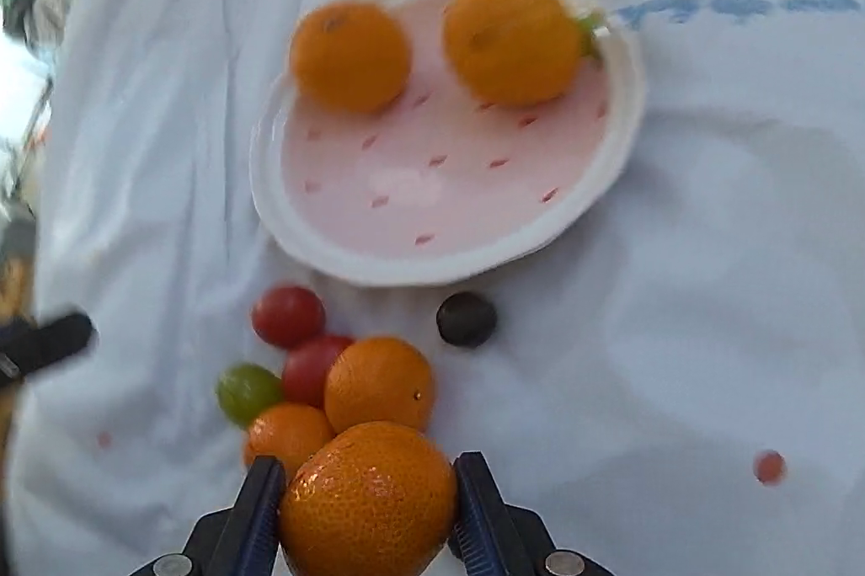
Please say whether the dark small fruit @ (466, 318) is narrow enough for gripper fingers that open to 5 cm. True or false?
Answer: True.
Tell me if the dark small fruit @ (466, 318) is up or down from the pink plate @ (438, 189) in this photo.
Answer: down
